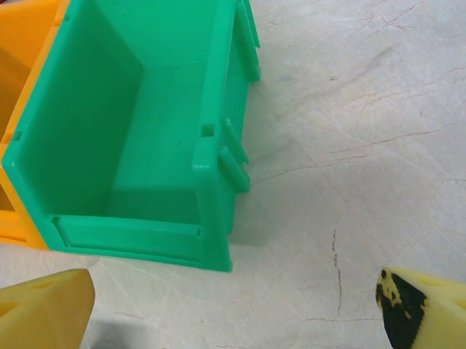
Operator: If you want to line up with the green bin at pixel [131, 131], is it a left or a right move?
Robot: left
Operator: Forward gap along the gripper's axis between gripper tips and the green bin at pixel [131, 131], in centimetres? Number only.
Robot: 16.1
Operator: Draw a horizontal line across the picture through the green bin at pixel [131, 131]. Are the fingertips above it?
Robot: no
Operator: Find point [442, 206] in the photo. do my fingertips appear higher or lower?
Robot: lower
